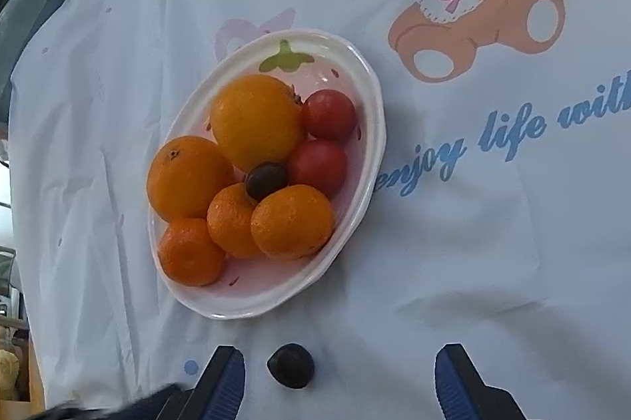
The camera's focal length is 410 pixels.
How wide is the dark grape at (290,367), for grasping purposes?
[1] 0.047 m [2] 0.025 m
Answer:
[2] 0.025 m
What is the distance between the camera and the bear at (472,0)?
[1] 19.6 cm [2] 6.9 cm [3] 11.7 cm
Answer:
[1] 19.6 cm
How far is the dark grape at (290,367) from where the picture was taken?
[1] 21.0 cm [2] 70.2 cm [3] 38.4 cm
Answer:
[1] 21.0 cm
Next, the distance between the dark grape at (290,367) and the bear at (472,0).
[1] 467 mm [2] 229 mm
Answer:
[2] 229 mm
